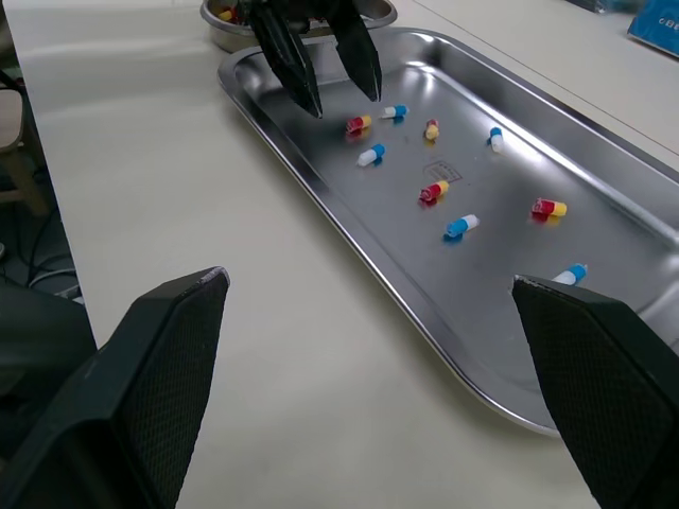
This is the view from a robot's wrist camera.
| camera distance difference pixel [665, 136] vs pixel [578, 141] | 2.2 inches |
| pixel [170, 19] z distance from camera | 14.4 inches |
| camera range to pixel [121, 62] | 12.3 inches |
| measured depth of pixel [247, 124] | 10.8 inches |
| viewer distance to pixel [335, 177] | 9.9 inches |
